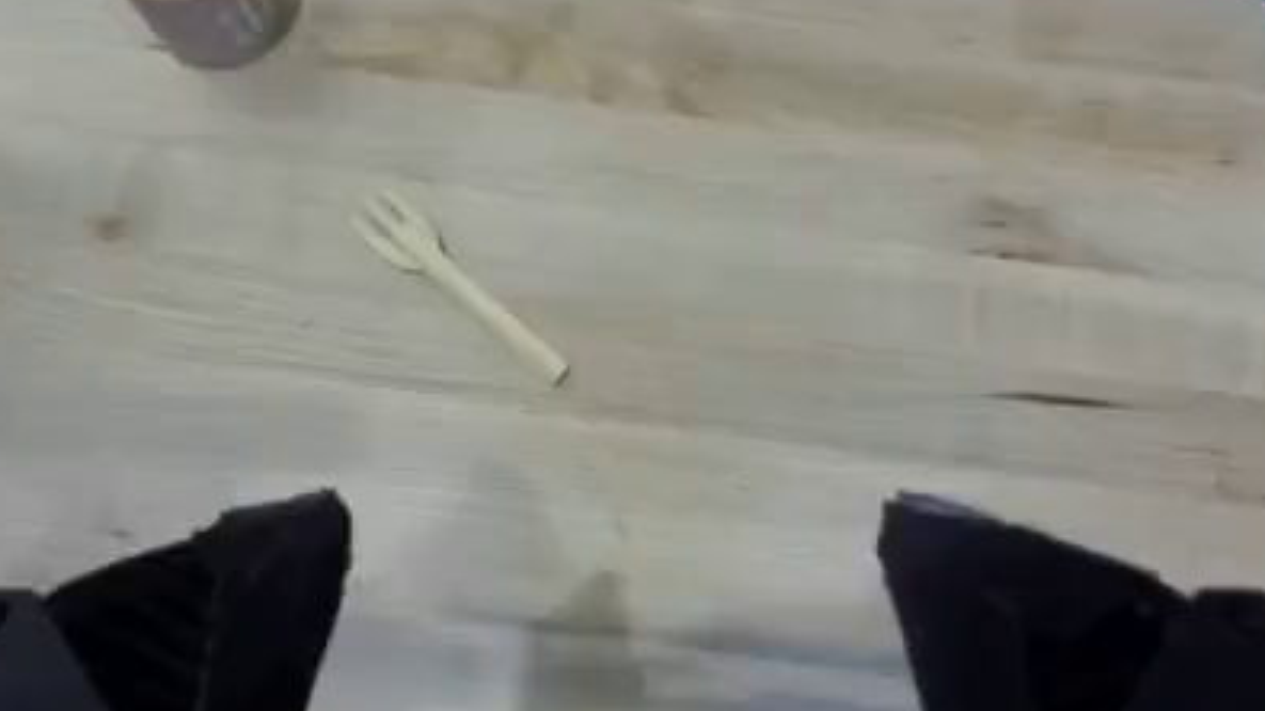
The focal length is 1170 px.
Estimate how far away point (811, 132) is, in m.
0.508
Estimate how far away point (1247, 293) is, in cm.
49.8
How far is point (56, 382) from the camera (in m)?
0.487
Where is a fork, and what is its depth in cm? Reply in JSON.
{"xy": [392, 225], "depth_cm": 49.7}
